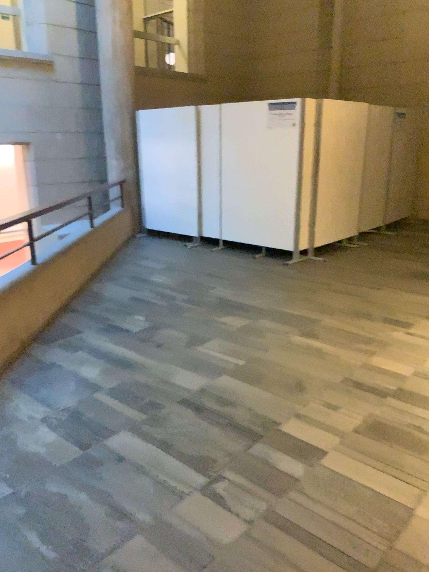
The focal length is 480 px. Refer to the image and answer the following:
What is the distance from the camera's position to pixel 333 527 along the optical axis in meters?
1.87

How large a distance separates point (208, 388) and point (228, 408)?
0.84 ft

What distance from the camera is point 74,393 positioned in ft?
9.47

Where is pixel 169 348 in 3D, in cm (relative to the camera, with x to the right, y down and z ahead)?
(-32, 50, 350)

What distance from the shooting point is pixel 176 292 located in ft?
15.6

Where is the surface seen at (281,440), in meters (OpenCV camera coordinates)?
(0.34, 0.81, 2.41)

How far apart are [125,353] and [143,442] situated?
3.66ft

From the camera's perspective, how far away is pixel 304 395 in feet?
9.29

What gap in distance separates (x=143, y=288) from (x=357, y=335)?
221 centimetres

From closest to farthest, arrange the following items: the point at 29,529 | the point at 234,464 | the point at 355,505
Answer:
the point at 29,529
the point at 355,505
the point at 234,464

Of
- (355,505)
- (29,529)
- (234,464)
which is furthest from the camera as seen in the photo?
(234,464)

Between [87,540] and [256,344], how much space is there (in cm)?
199

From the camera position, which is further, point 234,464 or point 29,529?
point 234,464

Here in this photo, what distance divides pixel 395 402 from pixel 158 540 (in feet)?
5.29

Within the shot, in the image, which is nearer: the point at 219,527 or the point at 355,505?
the point at 219,527

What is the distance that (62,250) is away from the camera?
4.52 meters

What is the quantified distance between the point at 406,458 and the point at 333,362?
1017 mm

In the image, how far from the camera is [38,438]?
96.7 inches

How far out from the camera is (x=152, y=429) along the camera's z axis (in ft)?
8.23

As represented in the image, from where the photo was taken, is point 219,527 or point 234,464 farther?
point 234,464

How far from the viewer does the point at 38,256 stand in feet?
13.1

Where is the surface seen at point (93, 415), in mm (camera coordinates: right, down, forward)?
(-661, 750, 2641)

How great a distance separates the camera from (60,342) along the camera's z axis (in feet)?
11.9
